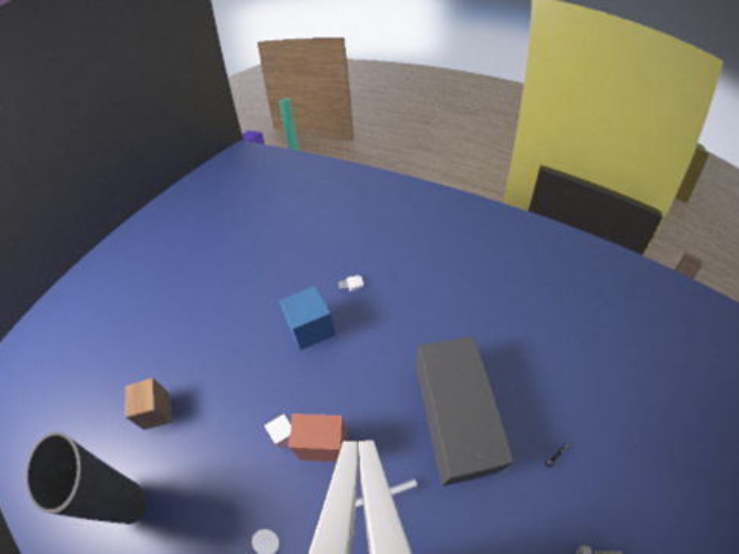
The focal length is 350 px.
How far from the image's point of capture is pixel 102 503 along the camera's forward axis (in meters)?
0.191

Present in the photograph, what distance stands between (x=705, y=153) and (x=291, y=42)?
3.041 meters

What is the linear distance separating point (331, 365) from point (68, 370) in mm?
383

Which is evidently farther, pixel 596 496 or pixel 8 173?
pixel 8 173

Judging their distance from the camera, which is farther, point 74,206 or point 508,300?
point 74,206

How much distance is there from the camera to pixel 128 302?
0.441 metres

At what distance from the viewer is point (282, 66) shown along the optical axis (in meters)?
2.248

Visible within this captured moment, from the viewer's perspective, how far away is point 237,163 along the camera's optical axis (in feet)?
2.290

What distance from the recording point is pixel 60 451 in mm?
202

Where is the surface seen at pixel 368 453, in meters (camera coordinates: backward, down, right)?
(-0.130, 0.071, 0.000)

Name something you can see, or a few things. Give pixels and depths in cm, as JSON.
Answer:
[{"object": "block", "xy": [317, 437], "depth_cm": 26.9}, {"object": "bolt", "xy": [550, 460], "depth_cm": 27.3}, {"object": "coin", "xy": [265, 542], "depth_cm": 24.1}, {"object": "cube", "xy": [279, 431], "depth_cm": 29.8}, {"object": "cup", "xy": [93, 483], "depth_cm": 18.6}, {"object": "box", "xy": [461, 411], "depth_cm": 28.2}]

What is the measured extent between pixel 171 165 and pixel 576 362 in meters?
0.791

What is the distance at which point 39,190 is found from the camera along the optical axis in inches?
15.74

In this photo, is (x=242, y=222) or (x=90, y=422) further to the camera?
(x=242, y=222)

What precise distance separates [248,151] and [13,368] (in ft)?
2.152

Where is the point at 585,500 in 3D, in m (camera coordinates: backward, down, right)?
(-0.246, 0.212, 0.208)

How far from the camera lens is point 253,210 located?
0.573 m

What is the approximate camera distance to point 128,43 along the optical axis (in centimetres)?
43.6
